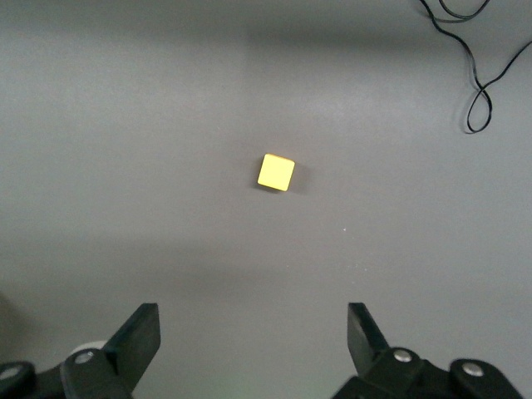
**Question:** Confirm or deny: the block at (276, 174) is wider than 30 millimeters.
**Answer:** Yes.

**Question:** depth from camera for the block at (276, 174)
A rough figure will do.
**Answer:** ~523 millimeters.

